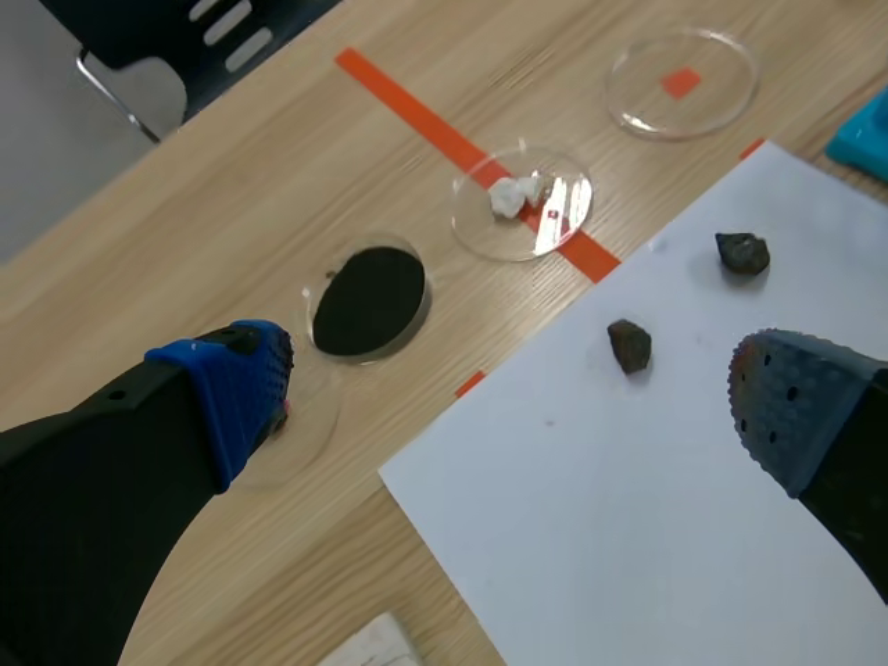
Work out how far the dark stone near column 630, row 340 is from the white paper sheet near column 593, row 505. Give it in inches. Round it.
About 3 inches.
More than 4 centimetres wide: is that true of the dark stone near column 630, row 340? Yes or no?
no
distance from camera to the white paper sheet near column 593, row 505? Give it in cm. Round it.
Maybe 26 centimetres.
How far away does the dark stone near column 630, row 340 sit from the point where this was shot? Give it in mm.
Maybe 273 millimetres.
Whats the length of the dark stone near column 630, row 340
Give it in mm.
Looks like 27 millimetres.
